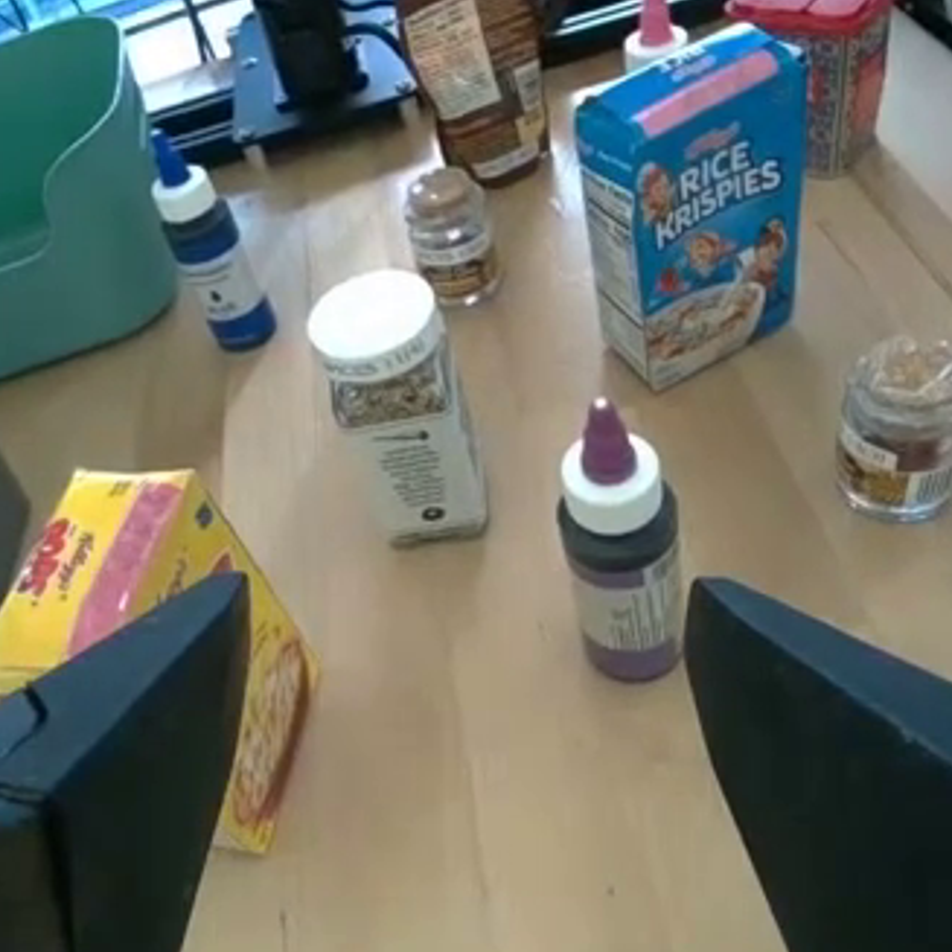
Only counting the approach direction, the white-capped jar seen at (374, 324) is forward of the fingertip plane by 0.219 metres.
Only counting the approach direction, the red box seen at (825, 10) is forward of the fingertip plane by 0.374 metres.
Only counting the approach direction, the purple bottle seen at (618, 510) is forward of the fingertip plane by 0.145 metres.
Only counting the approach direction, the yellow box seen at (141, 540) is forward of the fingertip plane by 0.138 metres.
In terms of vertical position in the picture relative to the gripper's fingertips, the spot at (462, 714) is further down.
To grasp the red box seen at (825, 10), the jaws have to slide right.
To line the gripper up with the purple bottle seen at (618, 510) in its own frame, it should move 0.056 metres right and 0.050 metres down.
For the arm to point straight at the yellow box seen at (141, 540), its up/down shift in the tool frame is 0.055 metres down.
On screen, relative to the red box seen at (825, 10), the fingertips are lower.
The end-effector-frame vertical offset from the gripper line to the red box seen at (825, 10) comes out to 0.100 metres up.
